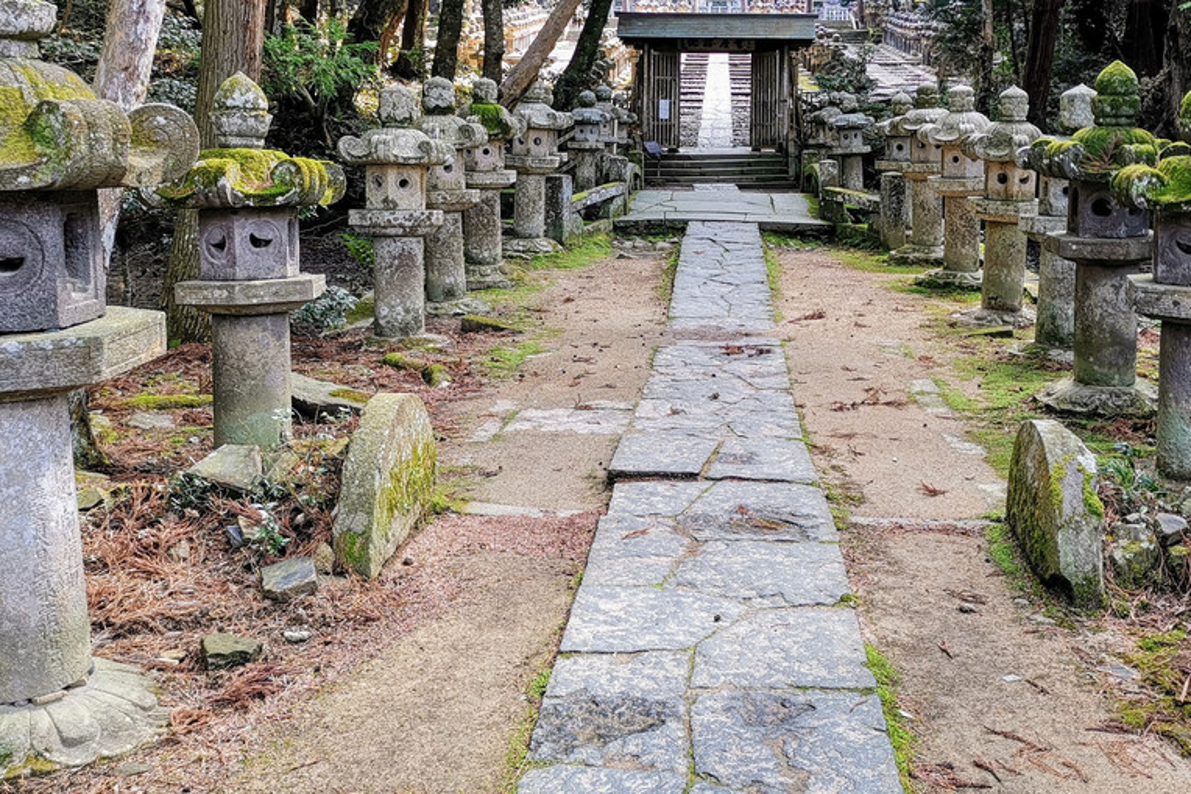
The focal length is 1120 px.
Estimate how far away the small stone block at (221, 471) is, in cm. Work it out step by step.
Opposite edges: (188, 469), (263, 474)
Physical size ≈ 32.0 cm
Apparent size = √((263 - 188)² + (474 - 469)²) = 75 px
Distance = focal length × physical size / apparent size = 1120 × 32.0 / 75 = 477.9 cm
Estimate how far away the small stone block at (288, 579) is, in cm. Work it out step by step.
Opposite edges: (260, 579), (317, 579)
Physical size ≈ 20.5 cm
Apparent size = 317 - 260 = 57 px
Distance = focal length × physical size / apparent size = 1120 × 20.5 / 57 = 402.8 cm
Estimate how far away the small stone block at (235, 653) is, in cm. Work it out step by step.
Opposite edges: (202, 654), (260, 642)
Physical size ≈ 19.4 cm
Apparent size = √((260 - 202)² + (654 - 642)²) = 59 px
Distance = focal length × physical size / apparent size = 1120 × 19.4 / 59 = 368.3 cm
